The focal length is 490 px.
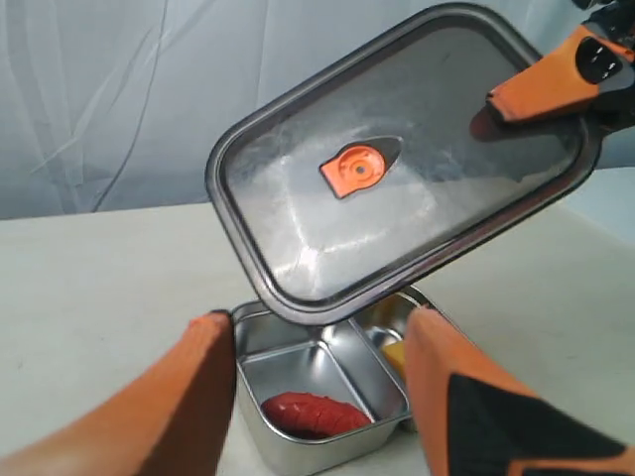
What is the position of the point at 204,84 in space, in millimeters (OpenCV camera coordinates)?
(-152, -179, 671)

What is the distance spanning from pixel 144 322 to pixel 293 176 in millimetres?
288

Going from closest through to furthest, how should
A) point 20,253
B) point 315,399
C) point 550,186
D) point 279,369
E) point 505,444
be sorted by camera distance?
point 505,444
point 550,186
point 315,399
point 279,369
point 20,253

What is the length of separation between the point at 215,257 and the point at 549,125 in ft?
1.39

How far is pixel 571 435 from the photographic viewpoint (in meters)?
0.07

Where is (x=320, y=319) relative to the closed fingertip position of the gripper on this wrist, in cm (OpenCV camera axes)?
(0.1, 1.8, 11.6)

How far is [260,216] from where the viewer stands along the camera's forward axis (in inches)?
10.22

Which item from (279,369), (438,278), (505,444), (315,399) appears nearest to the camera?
(505,444)

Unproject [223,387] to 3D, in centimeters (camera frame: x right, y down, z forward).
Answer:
(-2.0, 3.7, 10.5)

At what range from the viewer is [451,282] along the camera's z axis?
63.5 cm

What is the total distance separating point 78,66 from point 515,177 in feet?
1.79

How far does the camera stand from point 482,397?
79mm

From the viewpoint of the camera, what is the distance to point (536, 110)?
23.8cm

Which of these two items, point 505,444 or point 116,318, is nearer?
point 505,444

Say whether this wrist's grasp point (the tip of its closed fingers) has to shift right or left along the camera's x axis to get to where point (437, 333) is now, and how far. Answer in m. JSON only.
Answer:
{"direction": "right", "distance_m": 0.023}

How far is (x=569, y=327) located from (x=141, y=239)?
52.9cm

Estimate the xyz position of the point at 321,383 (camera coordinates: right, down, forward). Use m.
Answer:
(0.005, 0.156, 0.454)

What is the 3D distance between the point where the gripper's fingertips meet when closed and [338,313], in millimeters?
117

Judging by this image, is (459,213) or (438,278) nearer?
(459,213)

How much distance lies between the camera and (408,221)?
24.4 cm

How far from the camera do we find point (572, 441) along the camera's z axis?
0.07 m

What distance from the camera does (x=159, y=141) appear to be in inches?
26.92

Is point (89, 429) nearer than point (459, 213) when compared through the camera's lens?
Yes

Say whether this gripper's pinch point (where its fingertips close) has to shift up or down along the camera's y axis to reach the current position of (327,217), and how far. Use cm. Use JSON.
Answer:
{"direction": "up", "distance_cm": 3.1}

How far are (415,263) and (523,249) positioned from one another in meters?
0.59

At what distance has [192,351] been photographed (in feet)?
0.30

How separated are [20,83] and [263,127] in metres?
0.45
